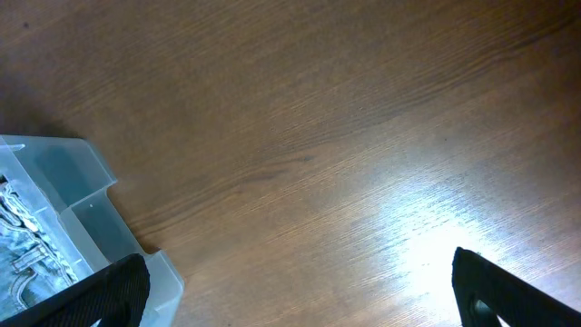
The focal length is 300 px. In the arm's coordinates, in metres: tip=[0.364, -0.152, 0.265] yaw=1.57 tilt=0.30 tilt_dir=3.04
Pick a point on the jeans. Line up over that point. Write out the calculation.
Jeans: pixel (37, 275)
Where the gripper would land: (282, 161)
Error right in the picture ≈ -0.236 m
Error up in the picture ≈ -0.099 m
Picture right, in the arm's axes = (cos(yaw), sin(yaw)) = (cos(1.57), sin(1.57)) = (0.001, 1.000)
Picture up, in the arm's axes = (-sin(yaw), cos(yaw)) = (-1.000, 0.001)
Move = error right × picture right + error up × picture up = -0.236 × (0.001, 1.000) + (-0.099) × (-1.000, 0.001) = (0.099, -0.236) m
New position = tip + move = (0.364, -0.152) + (0.099, -0.236) = (0.463, -0.388) m
Distance to move = √(0.099² + (-0.236)²) = 0.256 m
Lined up already (within 0.02 m)? 0.256 ≥ 0.02, so no
